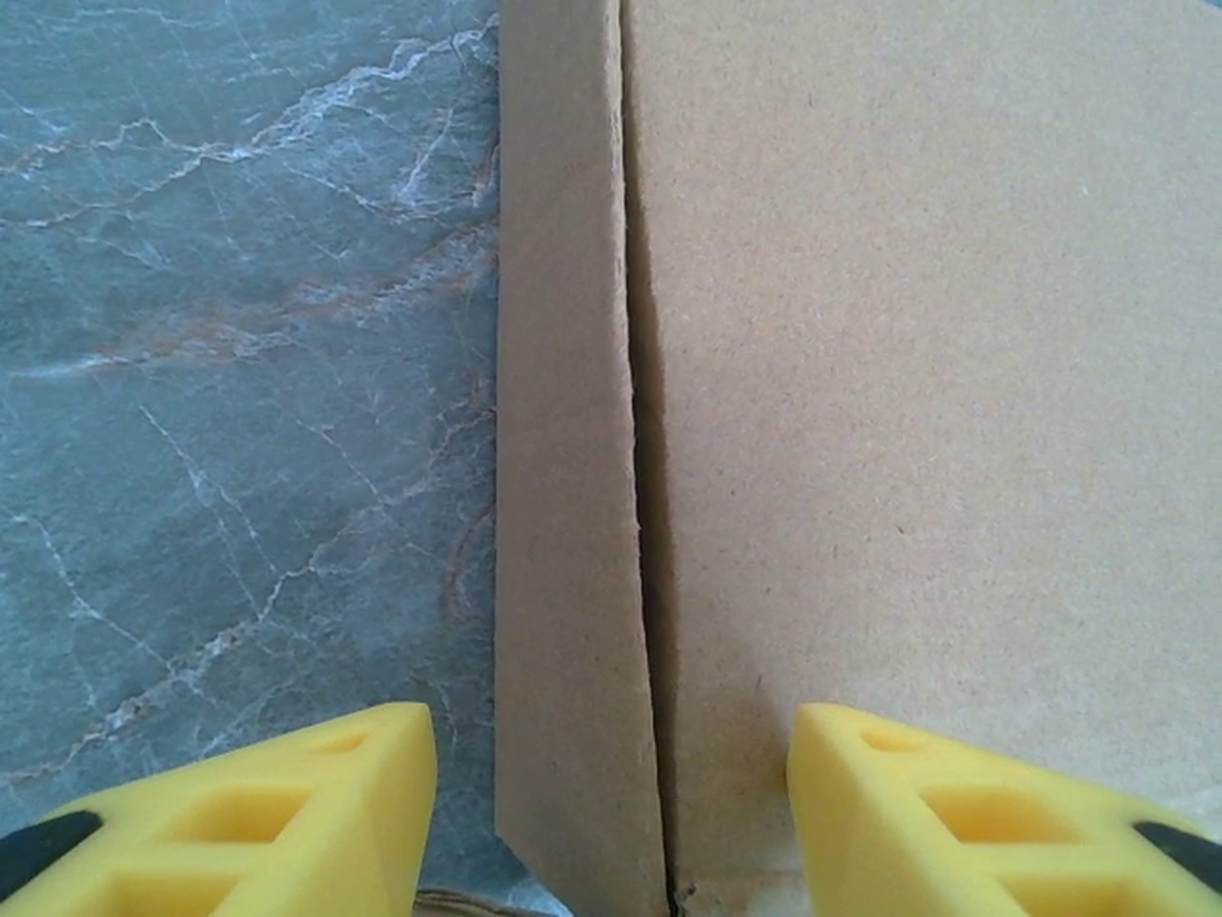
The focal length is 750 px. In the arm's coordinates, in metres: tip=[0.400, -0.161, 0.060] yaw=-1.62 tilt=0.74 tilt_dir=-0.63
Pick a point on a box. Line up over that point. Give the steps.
Box: at (863, 272)
Spot straight below the gripper: (611, 738)
Gap right in the picture ≈ 0.038 m
Gap up in the picture ≈ 0.064 m
Picture right, in the arm's axes = (cos(yaw), sin(yaw)) = (cos(-1.62), sin(-1.62)) = (-0.049, -0.999)
Picture up, in the arm's axes = (-sin(yaw), cos(yaw)) = (0.999, -0.049)
Move = gap right × picture right + gap up × picture up = 0.038 × (-0.049, -0.999) + 0.064 × (0.999, -0.049) = (0.062, -0.041) m
Goal = tip + move = (0.400, -0.161) + (0.062, -0.041) = (0.462, -0.202) m
Distance to move = √(0.062² + (-0.041)²) = 0.074 m
Already lined up (within 0.02 m)? 0.074 ≥ 0.02, so no
